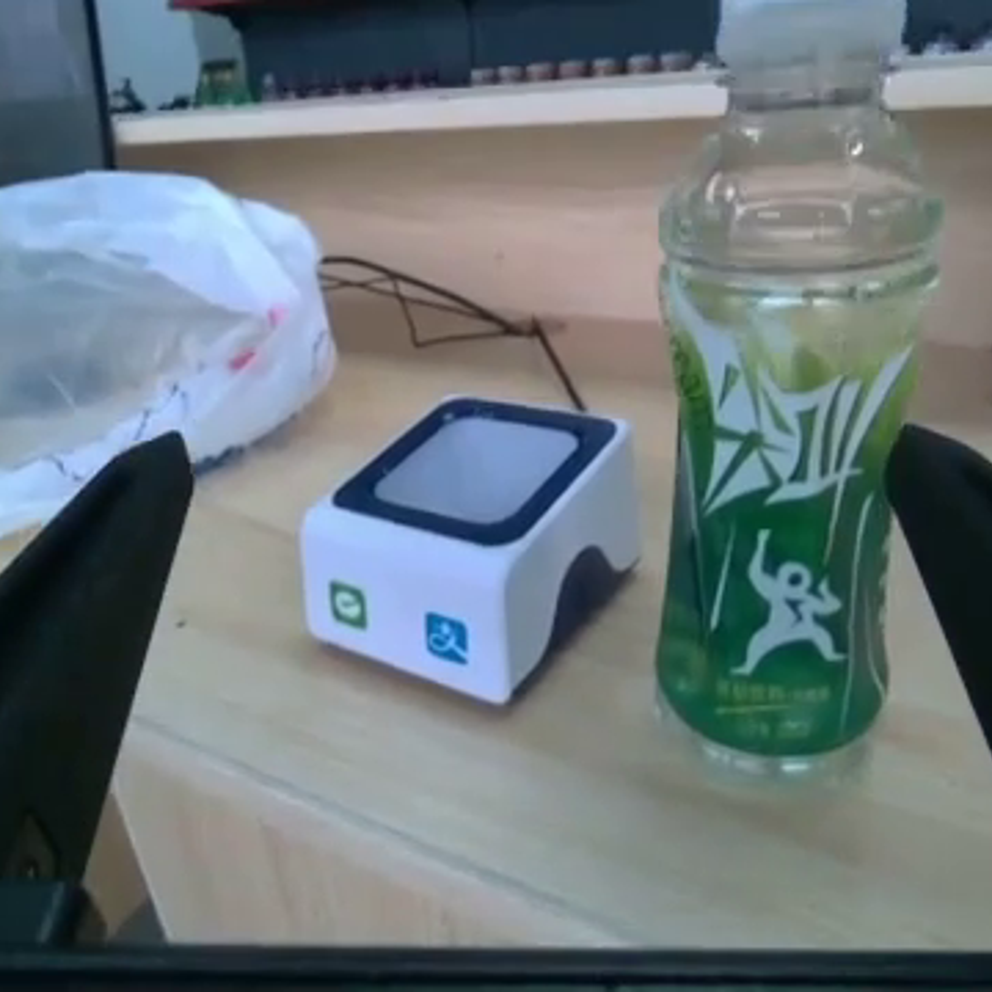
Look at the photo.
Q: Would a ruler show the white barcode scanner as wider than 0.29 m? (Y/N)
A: N.
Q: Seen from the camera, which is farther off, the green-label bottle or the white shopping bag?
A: The white shopping bag.
